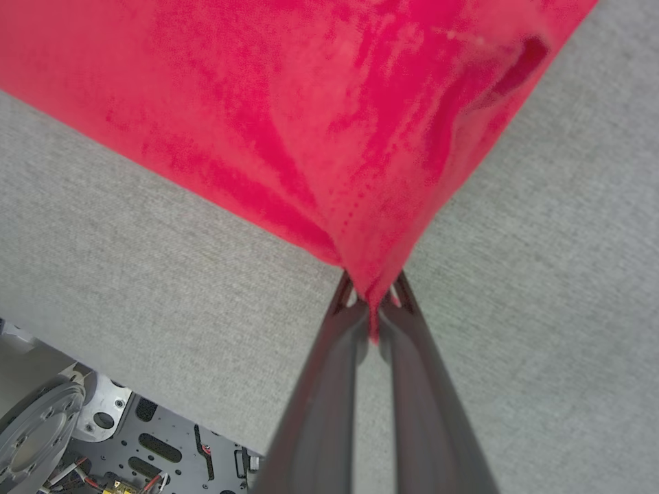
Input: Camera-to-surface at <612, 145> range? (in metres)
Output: 0.101 m.
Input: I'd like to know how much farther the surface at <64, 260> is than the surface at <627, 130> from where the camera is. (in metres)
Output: 0.055 m.
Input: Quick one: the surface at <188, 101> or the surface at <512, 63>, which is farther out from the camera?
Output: The surface at <188, 101>.
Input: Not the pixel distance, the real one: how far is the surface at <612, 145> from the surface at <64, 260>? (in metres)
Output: 0.218 m.
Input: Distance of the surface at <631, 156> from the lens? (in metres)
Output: 0.101 m.
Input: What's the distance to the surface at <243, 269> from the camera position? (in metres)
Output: 0.136 m.
